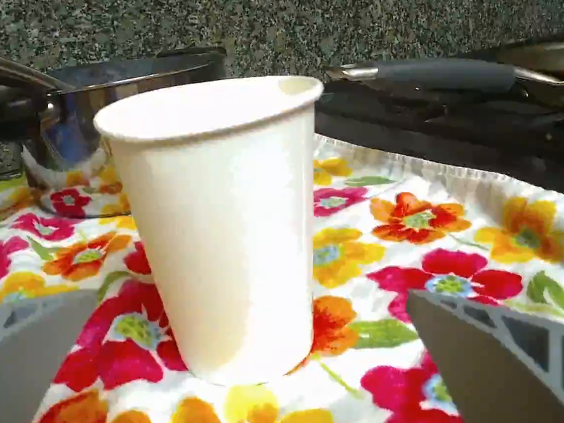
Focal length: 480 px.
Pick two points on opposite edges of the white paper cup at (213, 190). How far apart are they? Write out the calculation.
Physical size ≈ 12.5 cm
Edge pixels: (207, 82), (225, 384)
Size in the image = sqrt((225 - 207)^2 + (384 - 82)^2) = 303 px
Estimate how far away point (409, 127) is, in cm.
44.7
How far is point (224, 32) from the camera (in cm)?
66.6
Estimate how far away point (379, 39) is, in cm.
79.3
